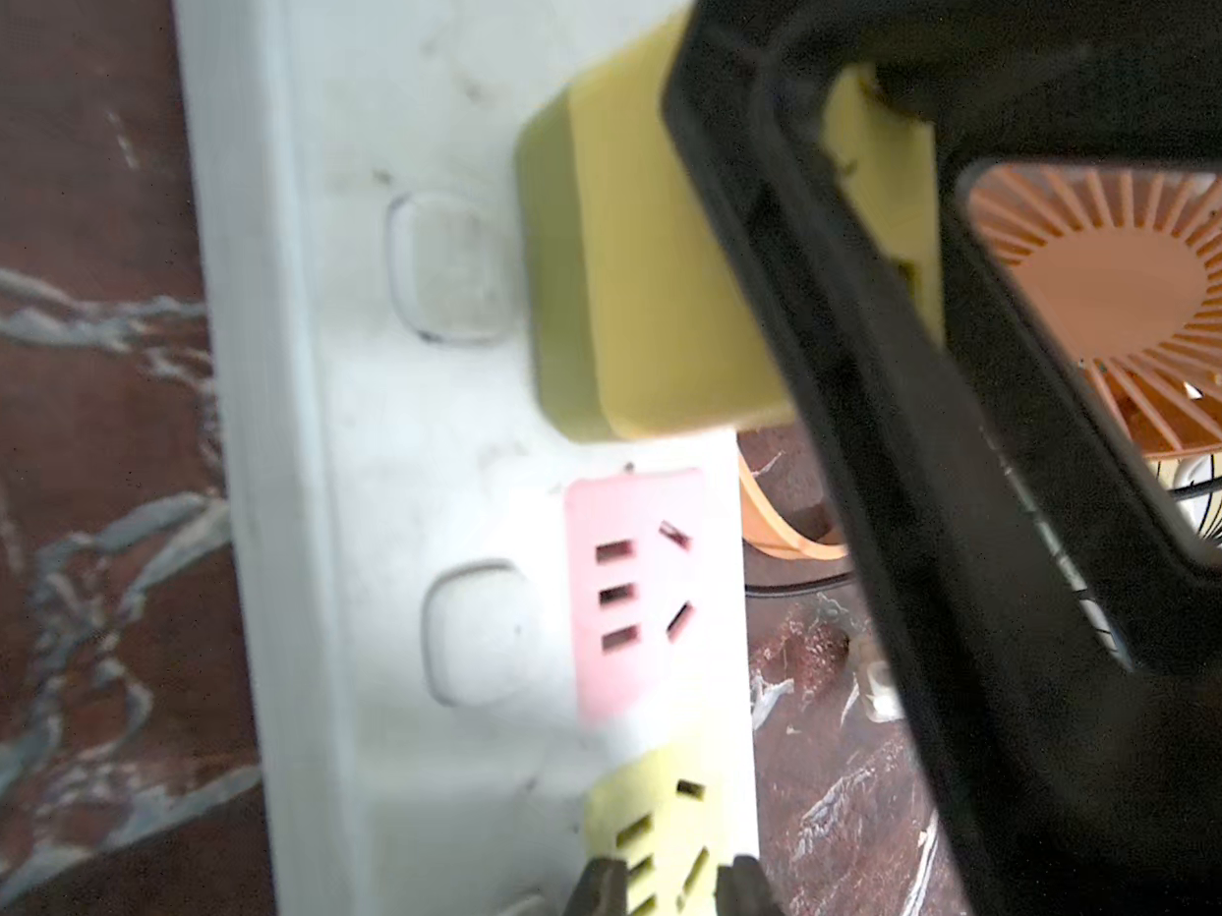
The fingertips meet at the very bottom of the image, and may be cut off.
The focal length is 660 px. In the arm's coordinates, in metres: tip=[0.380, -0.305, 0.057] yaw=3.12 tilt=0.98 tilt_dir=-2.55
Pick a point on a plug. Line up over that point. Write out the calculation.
Plug: pixel (645, 310)
Going straight down, the gripper lands at: (616, 860)
Gap right in the picture: about -0.016 m (as if seen from straight overhead; perspective puts the point's pixel right of the landing spot)
Gap up in the picture: about 0.072 m
Picture right, in the arm's axes = (cos(yaw), sin(yaw)) = (cos(3.12), sin(3.12)) = (-1.000, 0.022)
Picture up, in the arm's axes = (-sin(yaw), cos(yaw)) = (-0.022, -1.000)
Move = gap right * picture right + gap up * picture up = -0.016 * (-1.000, 0.022) + 0.072 * (-0.022, -1.000) = (0.014, -0.072) m
New position = tip + move = (0.380, -0.305) + (0.014, -0.072) = (0.394, -0.377) m
Distance to move = sqrt(0.014^2 + (-0.072)^2) = 0.073 m
Lined up before the move (within 0.02 m)? 0.073 >= 0.02, so no
